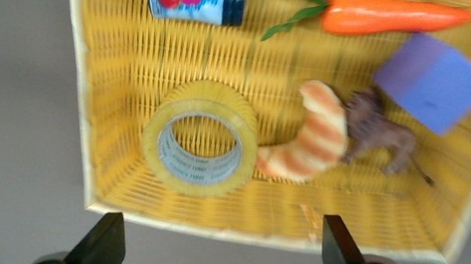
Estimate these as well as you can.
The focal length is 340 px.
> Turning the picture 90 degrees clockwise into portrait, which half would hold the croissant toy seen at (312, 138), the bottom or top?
Bottom
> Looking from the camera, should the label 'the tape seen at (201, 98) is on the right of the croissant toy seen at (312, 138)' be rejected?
Yes
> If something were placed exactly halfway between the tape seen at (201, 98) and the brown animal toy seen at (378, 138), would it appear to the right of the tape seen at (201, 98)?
Yes
